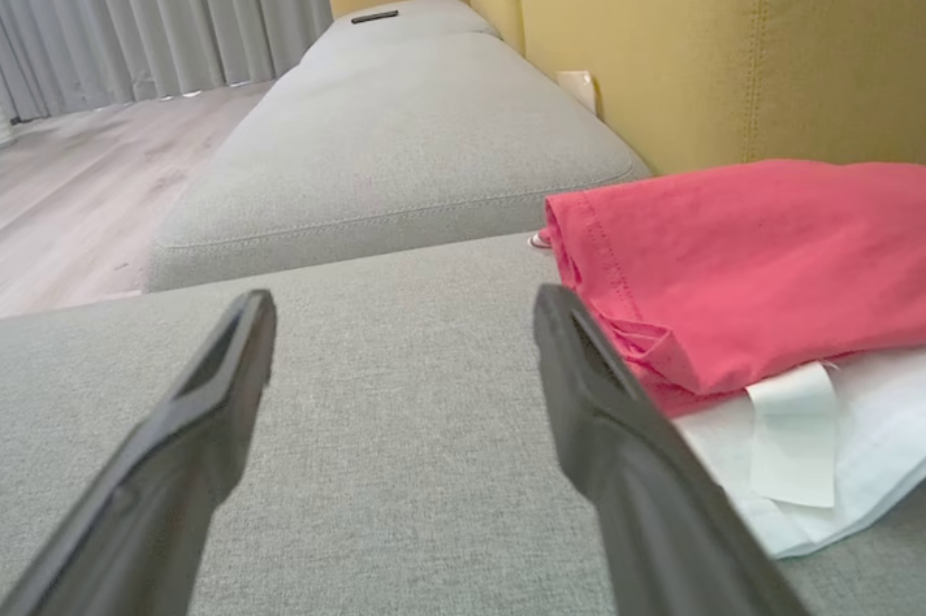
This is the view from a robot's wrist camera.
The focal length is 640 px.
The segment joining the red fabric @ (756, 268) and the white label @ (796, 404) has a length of 6.4 centimetres.
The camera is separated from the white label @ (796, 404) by 21.5 centimetres.
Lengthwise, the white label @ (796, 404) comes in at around 4.3 centimetres.
